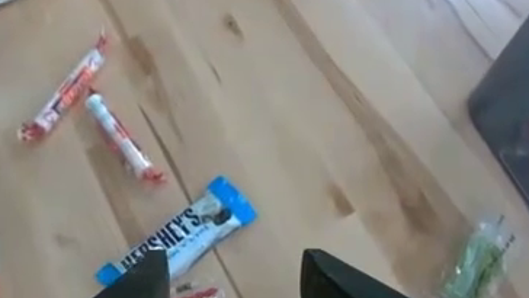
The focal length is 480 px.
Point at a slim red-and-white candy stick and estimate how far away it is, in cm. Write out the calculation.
Position in the image: (135, 159)
Edge pixels: (88, 98), (155, 182)
Apparent size = sqrt((155 - 88)**2 + (182 - 98)**2) = 107 px
Real size ~ 6.9 cm
Depth = focal length * real size / apparent size = 480 * 6.9 / 107 = 31.0 cm
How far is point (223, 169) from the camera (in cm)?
29.5
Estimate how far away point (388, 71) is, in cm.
31.7
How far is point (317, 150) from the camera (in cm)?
29.9
